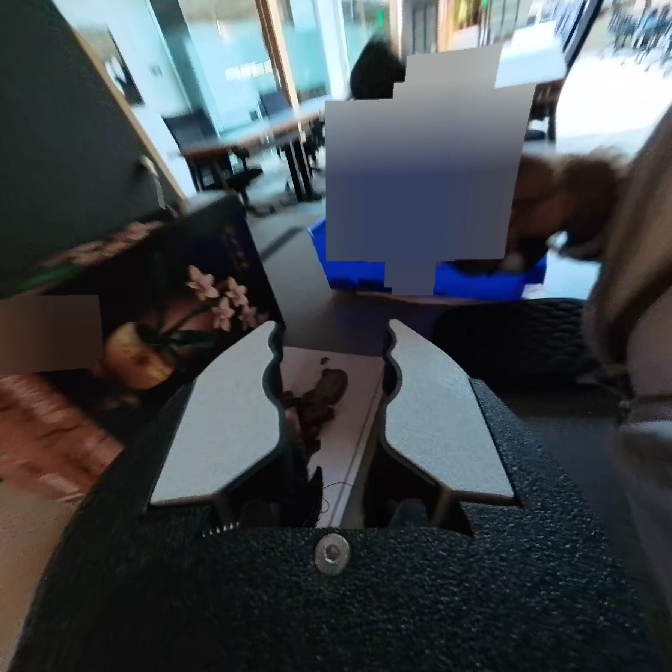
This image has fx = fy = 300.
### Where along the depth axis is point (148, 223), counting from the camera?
The camera depth at point (148, 223) is 0.9 ft.

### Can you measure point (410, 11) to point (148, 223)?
In the real scene, point (410, 11) and point (148, 223) are separated by 22.0 ft, point to point.

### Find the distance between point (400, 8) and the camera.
The distance between the camera and point (400, 8) comes out to 15.7 ft.

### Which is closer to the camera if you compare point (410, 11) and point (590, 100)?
Weighing point (410, 11) against point (590, 100) for camera distance, the nearer is point (590, 100).

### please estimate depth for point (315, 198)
Relative to the camera, point (315, 198) sits at a depth of 10.9 ft.

